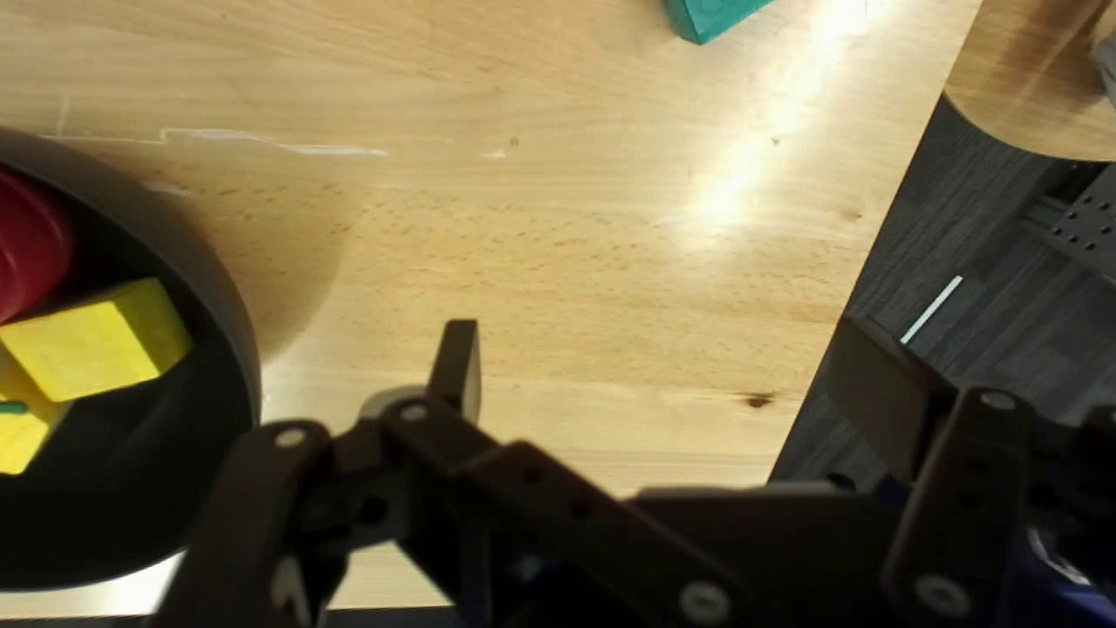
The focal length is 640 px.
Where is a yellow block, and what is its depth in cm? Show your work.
Position in the image: (102, 345)
Edges: (82, 302), (112, 389)
Span in the image = sqrt((112 - 82)^2 + (389 - 302)^2) = 92 px
True span ≈ 3.4 cm
Depth = focal length * true span / span in the image = 640 * 3.4 / 92 = 23.7 cm
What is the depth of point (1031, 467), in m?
0.111
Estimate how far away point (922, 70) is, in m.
0.264
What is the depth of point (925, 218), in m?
1.365
